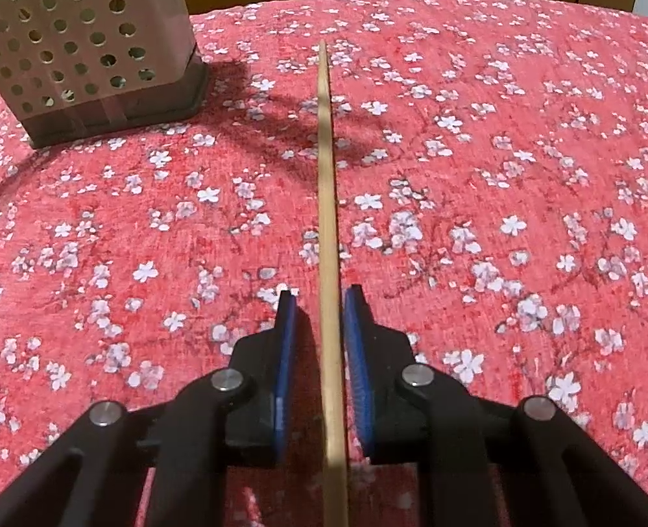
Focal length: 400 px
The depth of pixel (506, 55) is 212 millimetres.
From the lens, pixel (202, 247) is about 152 millimetres away.
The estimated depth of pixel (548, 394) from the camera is 109 millimetres.
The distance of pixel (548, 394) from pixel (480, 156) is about 107 millimetres.
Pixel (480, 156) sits 165 millimetres from the camera.
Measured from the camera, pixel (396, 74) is 206 millimetres away.
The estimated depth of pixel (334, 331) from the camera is 126 millimetres.
